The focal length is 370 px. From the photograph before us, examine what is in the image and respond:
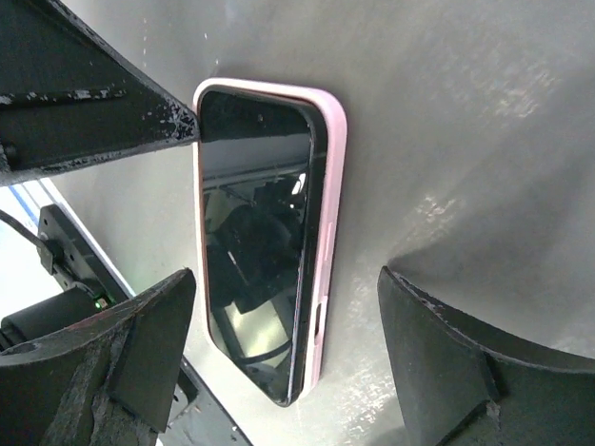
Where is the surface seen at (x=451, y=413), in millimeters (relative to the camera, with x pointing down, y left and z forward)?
(42, -34, 81)

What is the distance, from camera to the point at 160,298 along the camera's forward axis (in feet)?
0.358

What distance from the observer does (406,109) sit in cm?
12.6

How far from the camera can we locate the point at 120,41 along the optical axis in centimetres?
19.9

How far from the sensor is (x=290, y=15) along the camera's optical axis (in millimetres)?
139

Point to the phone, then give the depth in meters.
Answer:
(258, 232), 0.161 meters

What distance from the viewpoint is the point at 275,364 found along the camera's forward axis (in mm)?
182

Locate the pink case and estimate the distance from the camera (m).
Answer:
[333,176], 0.139 m

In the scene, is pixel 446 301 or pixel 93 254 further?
pixel 93 254

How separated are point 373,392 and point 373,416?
15 millimetres

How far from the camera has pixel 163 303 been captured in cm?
11.1

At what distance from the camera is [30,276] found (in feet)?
1.323

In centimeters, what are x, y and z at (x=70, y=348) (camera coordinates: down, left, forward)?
(2.5, 4.4, 7.2)

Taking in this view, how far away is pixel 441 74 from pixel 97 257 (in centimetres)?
28.0

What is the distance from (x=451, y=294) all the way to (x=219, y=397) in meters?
0.190

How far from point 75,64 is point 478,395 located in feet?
0.501

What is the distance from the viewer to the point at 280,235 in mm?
153

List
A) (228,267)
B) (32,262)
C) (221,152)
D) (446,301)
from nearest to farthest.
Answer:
1. (446,301)
2. (221,152)
3. (228,267)
4. (32,262)

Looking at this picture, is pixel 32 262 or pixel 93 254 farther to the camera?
pixel 32 262
